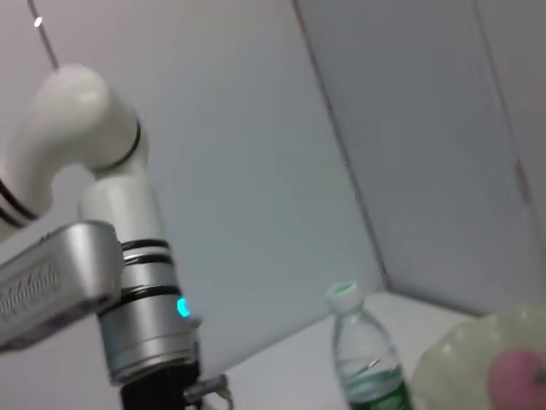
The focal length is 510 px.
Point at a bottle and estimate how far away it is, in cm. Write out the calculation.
Location: (364, 361)
Opposite edges: (334, 357), (390, 342)
Apparent size = √((390 - 334)² + (357 - 342)²) = 58 px
Actual size ≈ 5.3 cm
Depth = focal length × actual size / apparent size = 510 × 5.3 / 58 = 46.6 cm
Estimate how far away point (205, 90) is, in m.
0.846
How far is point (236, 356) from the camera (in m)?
0.875
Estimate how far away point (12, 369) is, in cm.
76.6
